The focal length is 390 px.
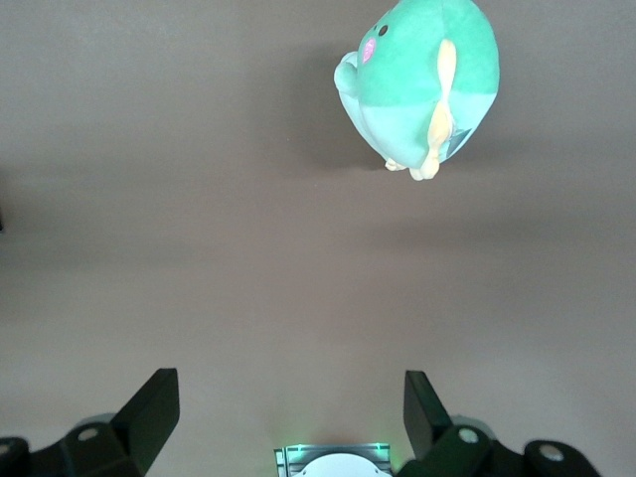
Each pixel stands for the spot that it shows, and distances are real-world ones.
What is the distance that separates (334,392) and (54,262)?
0.44 m

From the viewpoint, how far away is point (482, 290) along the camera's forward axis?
0.52 m

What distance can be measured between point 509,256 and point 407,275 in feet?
0.44

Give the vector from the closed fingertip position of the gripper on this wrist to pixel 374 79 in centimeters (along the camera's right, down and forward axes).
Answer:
(4.9, -17.5, 11.1)

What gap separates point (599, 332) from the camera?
21.67 inches

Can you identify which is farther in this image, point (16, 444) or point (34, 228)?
point (34, 228)

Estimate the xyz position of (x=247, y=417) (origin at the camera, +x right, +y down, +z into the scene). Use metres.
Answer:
(-0.118, 0.289, 0.621)

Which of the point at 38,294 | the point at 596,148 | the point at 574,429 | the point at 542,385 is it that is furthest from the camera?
the point at 574,429

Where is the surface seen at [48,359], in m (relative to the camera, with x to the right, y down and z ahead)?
(-0.410, 0.180, 0.574)

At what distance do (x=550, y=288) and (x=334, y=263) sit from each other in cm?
29.8

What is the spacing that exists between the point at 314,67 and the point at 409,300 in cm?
32.2

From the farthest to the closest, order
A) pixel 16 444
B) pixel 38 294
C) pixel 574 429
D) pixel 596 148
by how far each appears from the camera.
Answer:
pixel 574 429, pixel 38 294, pixel 596 148, pixel 16 444

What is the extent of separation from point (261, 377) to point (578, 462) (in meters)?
0.54

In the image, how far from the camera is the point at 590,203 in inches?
18.63

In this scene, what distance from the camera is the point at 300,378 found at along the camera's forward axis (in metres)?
0.59

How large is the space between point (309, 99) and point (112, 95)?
0.22 metres

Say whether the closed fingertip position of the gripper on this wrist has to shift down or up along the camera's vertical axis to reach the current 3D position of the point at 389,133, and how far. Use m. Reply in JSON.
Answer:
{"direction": "up", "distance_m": 0.140}

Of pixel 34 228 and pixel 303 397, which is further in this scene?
pixel 303 397

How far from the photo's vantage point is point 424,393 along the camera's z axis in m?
0.13

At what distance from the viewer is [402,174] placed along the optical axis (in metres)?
0.46

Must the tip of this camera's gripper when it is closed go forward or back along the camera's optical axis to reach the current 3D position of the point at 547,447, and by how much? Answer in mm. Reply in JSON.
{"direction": "back", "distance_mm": 66}

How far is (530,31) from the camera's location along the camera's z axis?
400 millimetres

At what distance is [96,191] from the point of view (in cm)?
47.0

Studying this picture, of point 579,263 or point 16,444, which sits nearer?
point 16,444

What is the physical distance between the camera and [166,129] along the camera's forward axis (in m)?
0.44

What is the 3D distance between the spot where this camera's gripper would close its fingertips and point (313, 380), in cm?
45.2

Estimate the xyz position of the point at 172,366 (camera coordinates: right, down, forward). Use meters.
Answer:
(-0.224, 0.191, 0.578)
